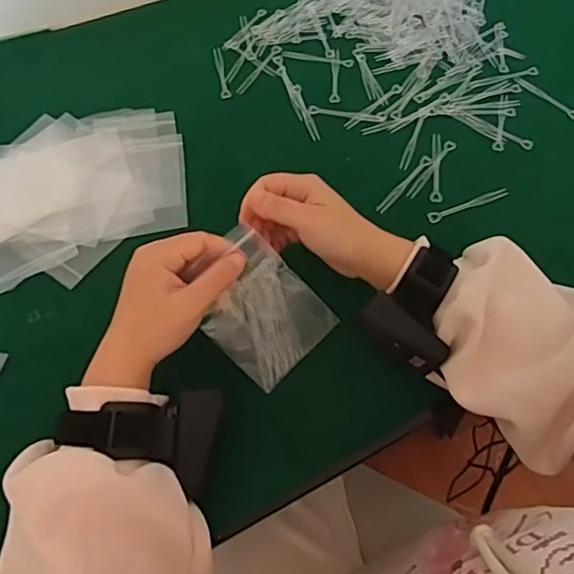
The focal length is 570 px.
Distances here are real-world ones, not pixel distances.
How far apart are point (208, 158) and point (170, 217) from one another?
78 millimetres

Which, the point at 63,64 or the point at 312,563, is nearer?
the point at 312,563

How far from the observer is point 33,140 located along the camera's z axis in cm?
60.2

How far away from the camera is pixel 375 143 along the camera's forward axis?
1.899ft

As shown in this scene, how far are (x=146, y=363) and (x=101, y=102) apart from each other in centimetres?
33.9

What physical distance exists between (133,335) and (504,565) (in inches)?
10.63

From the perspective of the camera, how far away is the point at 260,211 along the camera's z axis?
435 mm

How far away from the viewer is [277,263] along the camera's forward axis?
0.46 m

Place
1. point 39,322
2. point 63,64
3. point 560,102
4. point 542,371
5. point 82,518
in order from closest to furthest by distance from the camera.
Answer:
point 82,518 < point 542,371 < point 39,322 < point 560,102 < point 63,64

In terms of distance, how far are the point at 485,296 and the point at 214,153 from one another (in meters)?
0.32

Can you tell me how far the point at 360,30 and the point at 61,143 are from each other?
0.36m

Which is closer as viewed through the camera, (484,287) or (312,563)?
(484,287)

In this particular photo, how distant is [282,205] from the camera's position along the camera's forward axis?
1.417 ft

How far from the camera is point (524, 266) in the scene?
43.9 centimetres

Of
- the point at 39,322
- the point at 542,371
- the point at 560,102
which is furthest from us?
the point at 560,102

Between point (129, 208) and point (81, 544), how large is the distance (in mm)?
300

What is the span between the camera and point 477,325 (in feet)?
1.32

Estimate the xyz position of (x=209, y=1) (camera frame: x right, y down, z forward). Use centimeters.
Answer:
(-10.0, -36.4, 70.4)

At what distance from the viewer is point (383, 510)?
67.3 centimetres

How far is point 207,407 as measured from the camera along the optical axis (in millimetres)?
430

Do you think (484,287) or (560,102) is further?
(560,102)

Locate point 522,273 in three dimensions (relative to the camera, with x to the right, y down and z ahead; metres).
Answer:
(0.185, -0.010, 0.434)

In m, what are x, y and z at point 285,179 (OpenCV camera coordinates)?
(-0.001, -0.088, 0.463)
